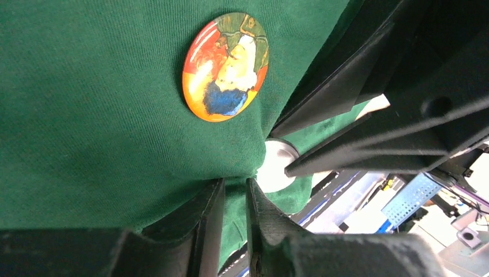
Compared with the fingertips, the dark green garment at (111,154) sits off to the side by 41 millimeters to the left.
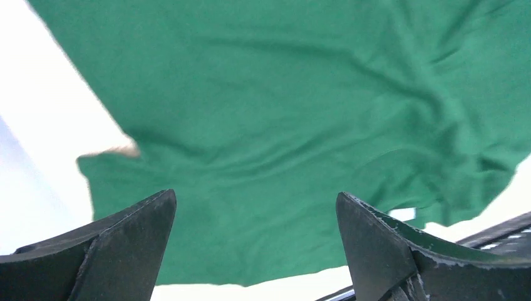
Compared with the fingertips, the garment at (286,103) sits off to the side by 27 millimeters to the right.
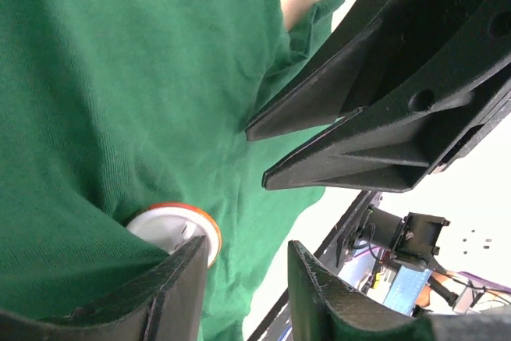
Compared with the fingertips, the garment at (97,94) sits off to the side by 50 millimeters to the left.
